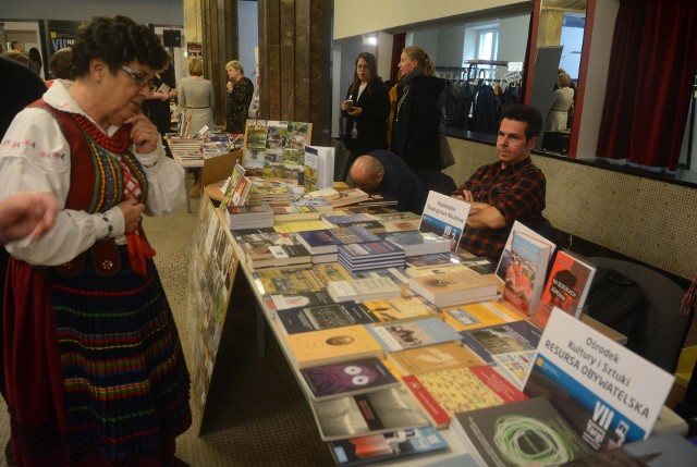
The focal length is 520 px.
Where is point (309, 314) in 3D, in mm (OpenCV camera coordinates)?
(-113, 235, 1505)

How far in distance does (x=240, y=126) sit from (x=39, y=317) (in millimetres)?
5304

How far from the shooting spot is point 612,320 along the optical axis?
1.66 meters

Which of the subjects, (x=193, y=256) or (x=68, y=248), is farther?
(x=193, y=256)

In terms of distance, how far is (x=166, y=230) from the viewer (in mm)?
5184

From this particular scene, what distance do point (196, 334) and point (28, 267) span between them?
1.18 m

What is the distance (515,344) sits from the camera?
1373 mm

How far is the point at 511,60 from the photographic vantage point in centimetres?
904

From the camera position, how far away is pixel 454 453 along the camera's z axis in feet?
3.29

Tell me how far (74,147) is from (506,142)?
5.93 ft

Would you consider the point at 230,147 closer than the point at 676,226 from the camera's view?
No

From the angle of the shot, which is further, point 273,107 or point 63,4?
point 63,4

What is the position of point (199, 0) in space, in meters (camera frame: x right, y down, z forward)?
(-2.85, -4.47, 9.91)

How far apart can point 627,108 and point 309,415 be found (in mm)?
3663

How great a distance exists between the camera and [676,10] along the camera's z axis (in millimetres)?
3734

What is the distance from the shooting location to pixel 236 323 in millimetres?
3305

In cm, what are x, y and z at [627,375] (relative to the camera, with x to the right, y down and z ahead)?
(50, 25, 91)

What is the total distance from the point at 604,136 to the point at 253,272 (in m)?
3.75

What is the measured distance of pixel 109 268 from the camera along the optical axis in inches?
58.9

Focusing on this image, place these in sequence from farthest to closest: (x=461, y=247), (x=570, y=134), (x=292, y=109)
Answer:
(x=570, y=134), (x=292, y=109), (x=461, y=247)

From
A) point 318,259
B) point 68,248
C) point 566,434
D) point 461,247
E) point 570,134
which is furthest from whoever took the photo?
point 570,134

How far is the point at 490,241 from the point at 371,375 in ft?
4.39

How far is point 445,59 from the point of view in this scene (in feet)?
32.2
